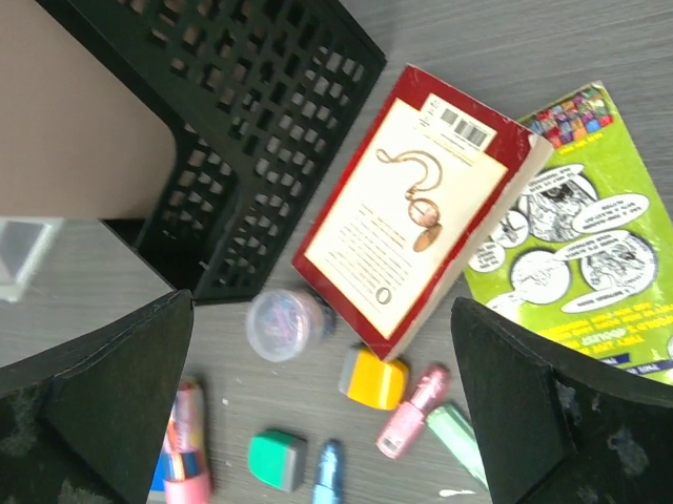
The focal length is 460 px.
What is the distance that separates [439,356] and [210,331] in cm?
24.0

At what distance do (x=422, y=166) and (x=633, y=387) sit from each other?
0.282 meters

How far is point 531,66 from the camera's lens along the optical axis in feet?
1.142

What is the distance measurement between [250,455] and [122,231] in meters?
0.242

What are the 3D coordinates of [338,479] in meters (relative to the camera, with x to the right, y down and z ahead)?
(0.001, 0.199, 0.396)

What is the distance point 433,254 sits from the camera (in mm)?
336

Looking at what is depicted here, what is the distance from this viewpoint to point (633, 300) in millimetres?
291

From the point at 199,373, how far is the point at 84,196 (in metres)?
0.213

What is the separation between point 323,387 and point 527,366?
1.117 feet

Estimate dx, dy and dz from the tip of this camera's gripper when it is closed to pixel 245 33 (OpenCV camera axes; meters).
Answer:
(-0.047, -0.145, 0.113)

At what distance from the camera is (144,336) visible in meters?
0.112

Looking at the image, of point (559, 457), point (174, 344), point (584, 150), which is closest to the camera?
point (559, 457)

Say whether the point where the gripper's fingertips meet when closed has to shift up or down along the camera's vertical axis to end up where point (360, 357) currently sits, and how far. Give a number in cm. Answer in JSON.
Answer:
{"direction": "down", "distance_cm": 7.0}

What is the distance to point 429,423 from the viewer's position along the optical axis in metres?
0.358

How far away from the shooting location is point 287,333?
37.6 cm

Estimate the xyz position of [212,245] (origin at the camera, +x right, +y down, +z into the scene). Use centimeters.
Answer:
(-12.9, -0.7, 47.1)

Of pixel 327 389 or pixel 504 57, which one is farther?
pixel 327 389

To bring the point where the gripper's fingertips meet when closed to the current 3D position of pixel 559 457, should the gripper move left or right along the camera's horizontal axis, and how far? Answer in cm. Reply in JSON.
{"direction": "right", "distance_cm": 4.6}

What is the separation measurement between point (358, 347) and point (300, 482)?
14.4 centimetres

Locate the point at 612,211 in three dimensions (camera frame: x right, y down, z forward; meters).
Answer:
(0.179, -0.026, 0.297)

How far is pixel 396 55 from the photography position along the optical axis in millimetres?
397

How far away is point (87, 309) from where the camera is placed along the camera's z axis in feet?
1.858

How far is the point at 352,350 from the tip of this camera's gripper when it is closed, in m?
0.241

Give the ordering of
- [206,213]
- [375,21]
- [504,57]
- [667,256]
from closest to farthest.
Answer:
[667,256]
[504,57]
[375,21]
[206,213]

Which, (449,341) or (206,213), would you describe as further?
(206,213)

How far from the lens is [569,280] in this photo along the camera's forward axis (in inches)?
12.14

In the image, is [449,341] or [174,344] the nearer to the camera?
[174,344]
